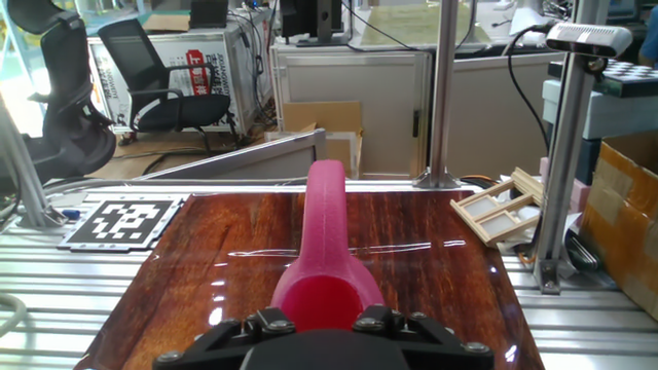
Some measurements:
Prompt: What's the distance to pixel (561, 45) from the camera position?
(A) 12.8 cm
(B) 52.1 cm
(C) 6.4 cm
(D) 25.8 cm
Response: B

Prompt: Which is farther from the spot the photo was taken from, pixel (225, 197) or pixel (16, 83)?
(A) pixel (16, 83)
(B) pixel (225, 197)
Response: A

Prompt: What's the 3D distance pixel (16, 83) to pixel (462, 167)?
(A) 630.7 cm
(B) 1184.6 cm
(C) 335.8 cm
(D) 178.7 cm
Response: C

Prompt: What's the range from the camera to pixel (559, 313)?
(A) 40.3 cm
(B) 24.9 cm
(C) 15.4 cm
(D) 65.1 cm
Response: D

Prompt: Range to pixel (597, 328)?
(A) 33.4 cm
(B) 62.6 cm
(C) 17.8 cm
Response: B

Prompt: Depth estimate for pixel (97, 44), please.
(A) 675.1 cm
(B) 1383.1 cm
(C) 160.9 cm
(D) 329.6 cm
Response: D

